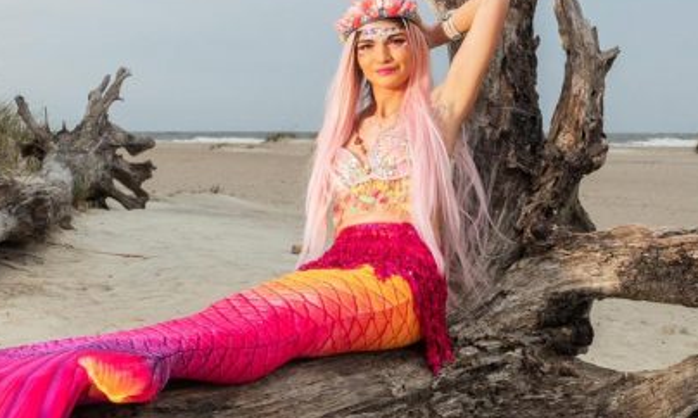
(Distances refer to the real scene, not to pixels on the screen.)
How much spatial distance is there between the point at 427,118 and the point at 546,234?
656 mm

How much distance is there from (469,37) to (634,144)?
37921 mm

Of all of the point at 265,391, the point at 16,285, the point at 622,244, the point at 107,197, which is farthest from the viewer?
the point at 107,197

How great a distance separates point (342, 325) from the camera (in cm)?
390

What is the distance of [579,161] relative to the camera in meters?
4.64

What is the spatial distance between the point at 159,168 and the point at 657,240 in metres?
18.9

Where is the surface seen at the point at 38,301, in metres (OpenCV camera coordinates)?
(-1.73, 0.52, 7.00)

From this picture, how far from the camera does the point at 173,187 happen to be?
58.2ft

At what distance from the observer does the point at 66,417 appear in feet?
10.4

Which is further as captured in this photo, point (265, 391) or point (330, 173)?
point (330, 173)

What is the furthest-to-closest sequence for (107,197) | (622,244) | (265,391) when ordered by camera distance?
1. (107,197)
2. (622,244)
3. (265,391)

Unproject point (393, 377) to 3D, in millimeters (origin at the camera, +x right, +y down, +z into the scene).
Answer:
(141, 537, 3993)

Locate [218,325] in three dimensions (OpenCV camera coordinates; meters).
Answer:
(-0.38, 0.34, 3.66)

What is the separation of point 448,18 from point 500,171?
620 millimetres

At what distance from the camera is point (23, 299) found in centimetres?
697

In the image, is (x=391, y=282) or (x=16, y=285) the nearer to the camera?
(x=391, y=282)

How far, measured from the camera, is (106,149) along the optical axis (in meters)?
10.6

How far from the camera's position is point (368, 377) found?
3.96 metres

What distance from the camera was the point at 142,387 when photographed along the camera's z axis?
3.29m

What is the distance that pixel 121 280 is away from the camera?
7.91 metres

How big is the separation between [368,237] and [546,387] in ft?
2.67

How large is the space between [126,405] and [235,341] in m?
0.36

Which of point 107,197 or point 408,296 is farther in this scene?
point 107,197
